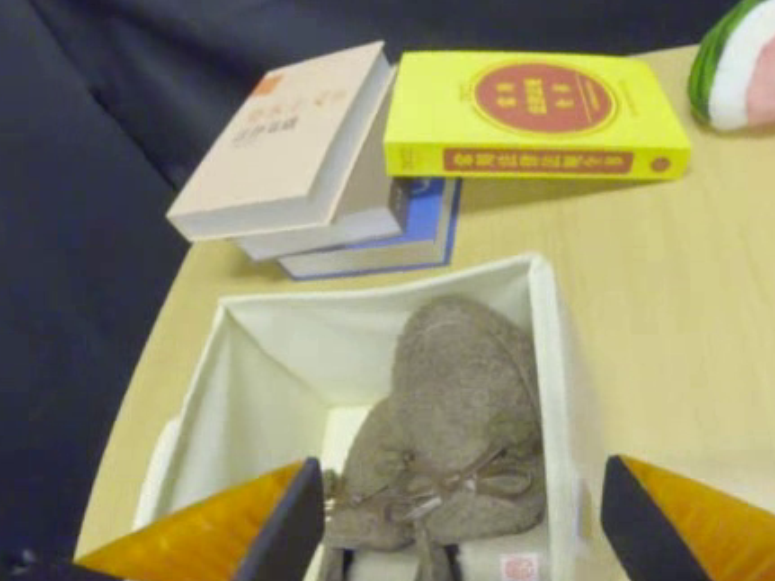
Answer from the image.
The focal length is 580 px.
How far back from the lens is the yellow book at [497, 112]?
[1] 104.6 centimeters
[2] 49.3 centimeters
2
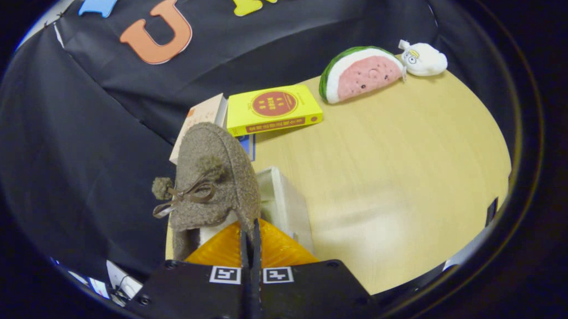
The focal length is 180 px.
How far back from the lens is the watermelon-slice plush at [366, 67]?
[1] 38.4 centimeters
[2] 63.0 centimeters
1
